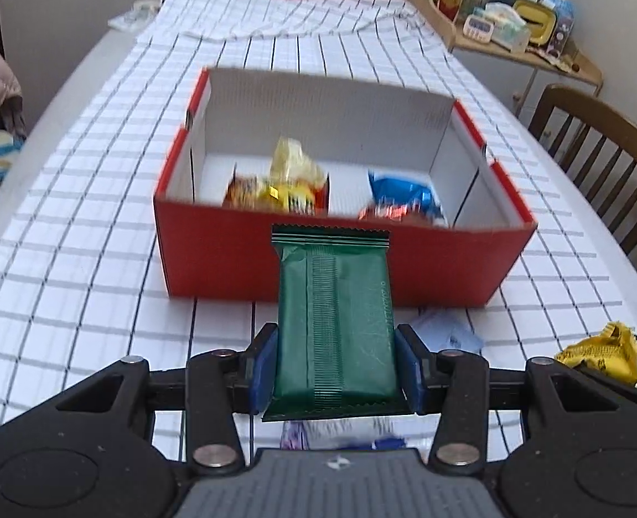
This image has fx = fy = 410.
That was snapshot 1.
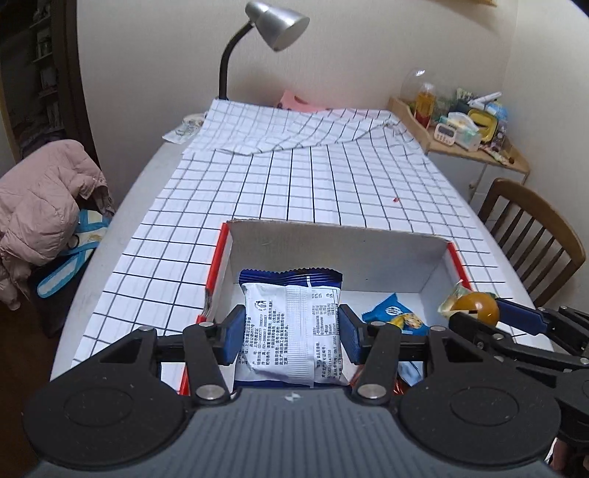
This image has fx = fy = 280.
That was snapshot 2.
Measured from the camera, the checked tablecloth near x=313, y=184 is fifty-seven centimetres away.
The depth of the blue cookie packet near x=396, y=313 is thirty-one centimetres.
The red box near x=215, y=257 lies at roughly twenty-six centimetres from the camera.
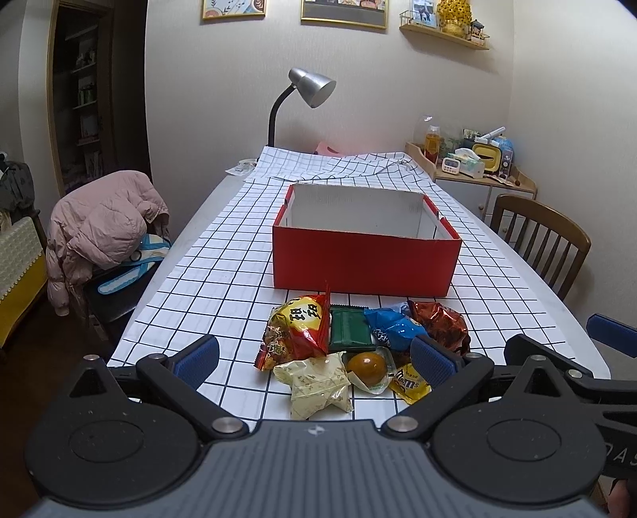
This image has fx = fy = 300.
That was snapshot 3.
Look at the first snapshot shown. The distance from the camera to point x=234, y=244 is twenty-seven centimetres.
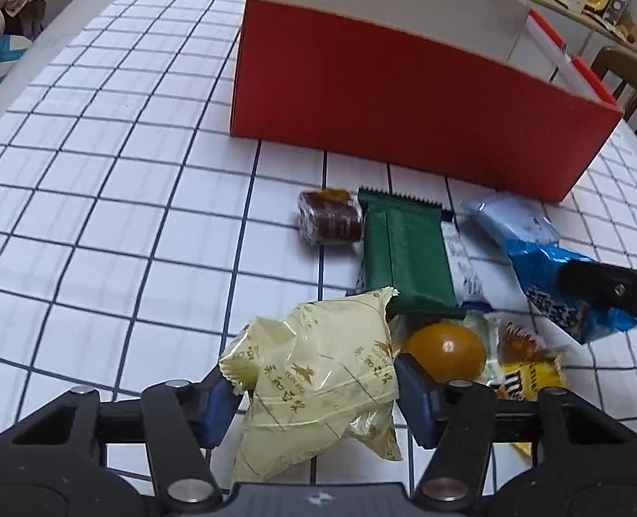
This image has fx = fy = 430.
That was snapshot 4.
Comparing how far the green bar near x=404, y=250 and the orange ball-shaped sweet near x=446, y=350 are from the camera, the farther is the green bar.
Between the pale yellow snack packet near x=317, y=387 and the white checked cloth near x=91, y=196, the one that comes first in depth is the pale yellow snack packet.
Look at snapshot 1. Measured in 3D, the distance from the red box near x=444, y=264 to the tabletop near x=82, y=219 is thirty-three centimetres.
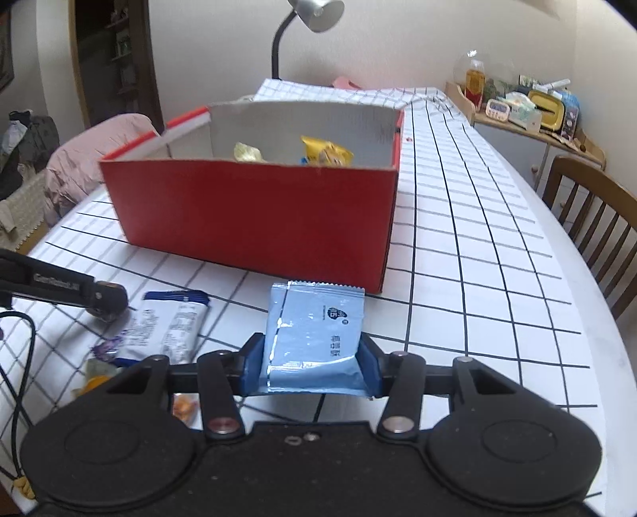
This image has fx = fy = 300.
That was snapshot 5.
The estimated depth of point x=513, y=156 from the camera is seventy-two centimetres.
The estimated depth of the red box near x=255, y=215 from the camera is twenty-one centimetres.
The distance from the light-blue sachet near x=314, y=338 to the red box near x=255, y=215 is eleven centimetres.
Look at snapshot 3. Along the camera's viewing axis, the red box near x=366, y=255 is forty-two centimetres out.
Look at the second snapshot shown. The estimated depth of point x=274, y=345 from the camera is thirteen centimetres.
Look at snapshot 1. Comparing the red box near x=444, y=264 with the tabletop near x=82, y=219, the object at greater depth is the tabletop.
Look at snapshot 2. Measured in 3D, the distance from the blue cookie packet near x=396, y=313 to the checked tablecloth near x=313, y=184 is thirty-four centimetres.
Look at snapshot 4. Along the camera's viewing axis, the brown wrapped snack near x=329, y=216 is twenty-three centimetres out.
